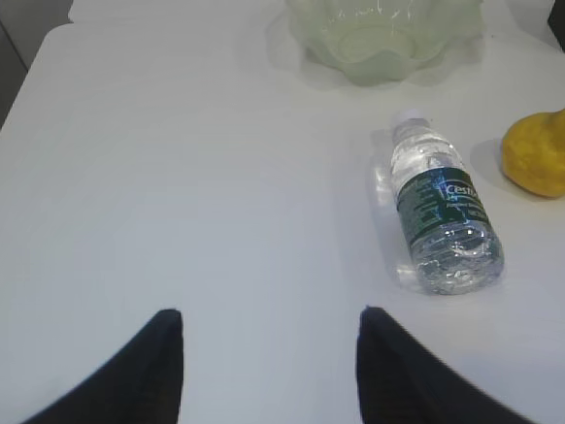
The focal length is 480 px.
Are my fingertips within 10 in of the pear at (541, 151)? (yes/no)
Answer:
no
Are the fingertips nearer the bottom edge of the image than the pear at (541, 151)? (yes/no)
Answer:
yes
